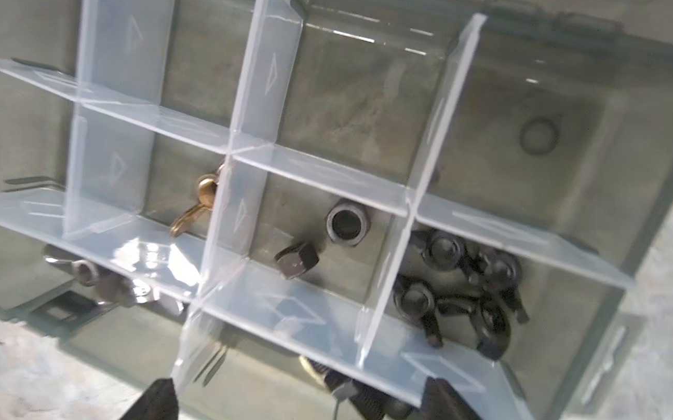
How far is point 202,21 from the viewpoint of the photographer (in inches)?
7.07

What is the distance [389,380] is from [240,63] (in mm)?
160

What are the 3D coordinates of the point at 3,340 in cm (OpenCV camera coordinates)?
(-26.5, 9.6, 25.0)

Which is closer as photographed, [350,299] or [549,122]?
[549,122]

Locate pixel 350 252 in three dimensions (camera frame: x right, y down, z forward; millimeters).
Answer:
(6, 22, 193)

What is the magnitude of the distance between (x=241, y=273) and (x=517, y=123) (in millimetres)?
152

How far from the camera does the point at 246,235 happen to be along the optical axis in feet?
0.62

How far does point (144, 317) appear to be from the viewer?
8.80 inches

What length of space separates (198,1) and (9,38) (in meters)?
0.10

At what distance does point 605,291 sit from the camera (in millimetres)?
138

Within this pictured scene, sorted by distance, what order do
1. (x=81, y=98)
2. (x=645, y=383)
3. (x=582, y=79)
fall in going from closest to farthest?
(x=81, y=98)
(x=582, y=79)
(x=645, y=383)

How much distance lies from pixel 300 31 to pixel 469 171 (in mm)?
105

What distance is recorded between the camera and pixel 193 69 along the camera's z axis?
0.19 metres

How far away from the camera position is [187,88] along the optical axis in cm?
18.9

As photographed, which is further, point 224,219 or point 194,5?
point 194,5

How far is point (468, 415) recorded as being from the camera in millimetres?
80

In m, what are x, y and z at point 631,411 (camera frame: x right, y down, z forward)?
(0.141, 0.091, 0.189)

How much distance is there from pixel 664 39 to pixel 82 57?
0.24m

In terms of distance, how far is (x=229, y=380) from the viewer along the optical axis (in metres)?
0.21

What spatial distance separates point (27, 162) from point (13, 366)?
0.560ft

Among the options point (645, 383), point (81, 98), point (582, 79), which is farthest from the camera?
point (645, 383)

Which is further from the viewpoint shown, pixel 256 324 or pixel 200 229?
pixel 200 229

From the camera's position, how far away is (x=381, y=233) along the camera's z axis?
0.619ft
